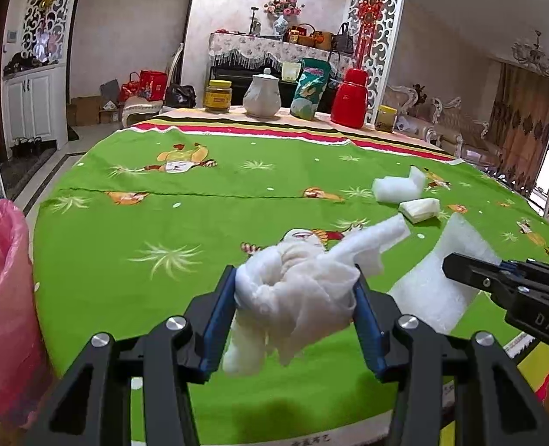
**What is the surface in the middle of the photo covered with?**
It is covered with a bright green cloth printed with cartoon figures and leafy sprigs.

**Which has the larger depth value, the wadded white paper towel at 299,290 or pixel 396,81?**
Pixel 396,81

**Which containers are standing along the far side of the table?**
Yellow jars, a white pot, a green pouch and a red flask

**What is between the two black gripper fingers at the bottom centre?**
It is a crumpled, soft-looking white wad.

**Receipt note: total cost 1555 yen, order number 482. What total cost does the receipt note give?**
1555 yen

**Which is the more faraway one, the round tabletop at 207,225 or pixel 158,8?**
Pixel 158,8

